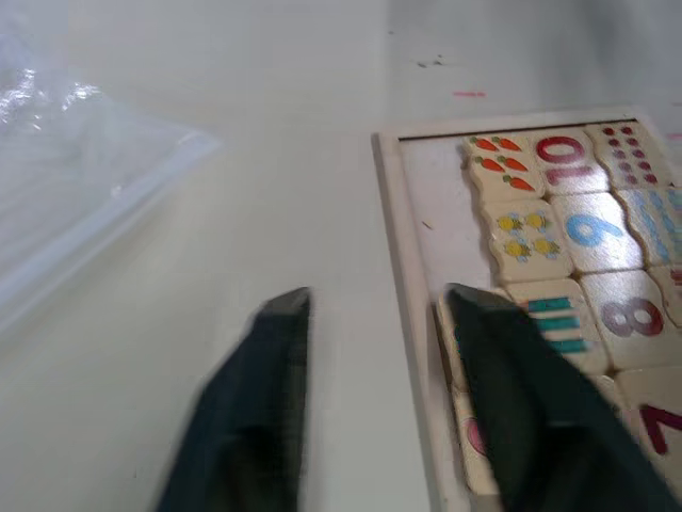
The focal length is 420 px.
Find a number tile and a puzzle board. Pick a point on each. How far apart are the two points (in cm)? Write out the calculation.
Number tile: pixel (640, 336), depth ~ 14.7 cm
Puzzle board: pixel (522, 205), depth ~ 17.3 cm
Difference across the image ~ 5.8 cm
Depth difference = 17.3 - 14.7 = 2.6 cm
Straight-line distance = sqrt(difference across the image**2 + depth difference**2) = sqrt(5.8**2 + 2.6**2) = 6.4 cm
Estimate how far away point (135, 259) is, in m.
0.172
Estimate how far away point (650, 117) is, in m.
0.200
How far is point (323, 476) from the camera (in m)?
0.135
